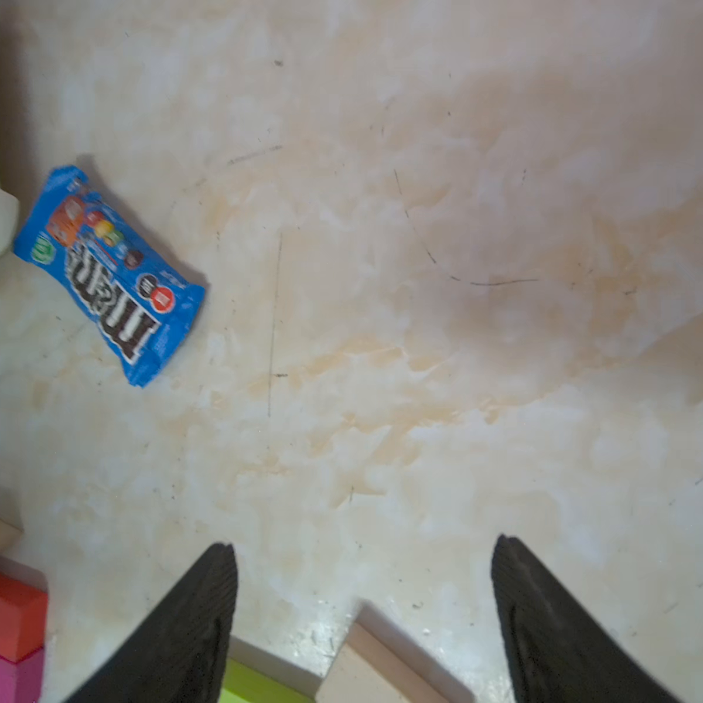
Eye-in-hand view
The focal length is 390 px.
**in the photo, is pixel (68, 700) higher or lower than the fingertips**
lower

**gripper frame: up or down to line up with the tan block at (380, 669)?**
down

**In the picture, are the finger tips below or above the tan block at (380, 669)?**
above

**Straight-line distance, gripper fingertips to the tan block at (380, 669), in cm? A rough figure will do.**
about 11 cm

